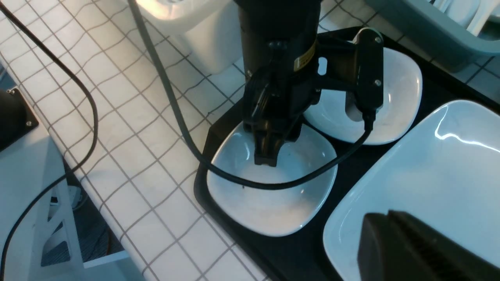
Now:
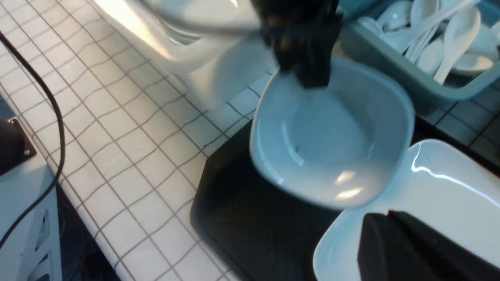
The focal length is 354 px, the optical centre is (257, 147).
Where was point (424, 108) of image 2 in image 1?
[454, 63]
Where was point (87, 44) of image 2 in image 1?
[85, 5]
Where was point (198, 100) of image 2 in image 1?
[200, 63]
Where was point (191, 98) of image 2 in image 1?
[193, 60]
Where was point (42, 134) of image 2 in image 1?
[43, 104]
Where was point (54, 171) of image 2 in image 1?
[56, 143]
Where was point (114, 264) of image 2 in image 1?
[119, 236]
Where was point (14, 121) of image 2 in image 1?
[15, 90]
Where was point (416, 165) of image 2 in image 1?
[441, 131]
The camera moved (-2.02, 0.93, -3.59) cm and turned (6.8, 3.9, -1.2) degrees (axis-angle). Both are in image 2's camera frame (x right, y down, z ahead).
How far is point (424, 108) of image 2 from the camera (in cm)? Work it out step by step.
In image 1: (454, 63)
Lens distortion: small
With the camera's turn undone = (454, 63) rotated by (-6.8, -3.9, 1.2) degrees = (421, 112)
Parallax in y = 112 − 108 = 4 px, too small to triangulate
Estimated depth ≈ 46.3 cm
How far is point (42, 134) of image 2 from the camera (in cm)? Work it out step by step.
In image 1: (43, 104)
Lens distortion: small
With the camera's turn undone = (43, 104) rotated by (-6.8, -3.9, 1.2) degrees = (11, 140)
Parallax in x = 11 − 42 = -31 px
Pixels from centre = 11 − 257 = -246 px
Depth = (focal length × move right − pixels from centre × move ahead) / parallax = (354 × (-2.02) − (-246) × (-3.59)) / (-31) = (-715.08 − 883.14) / (-31) = -1598.22 / (-31) = 51.6 cm
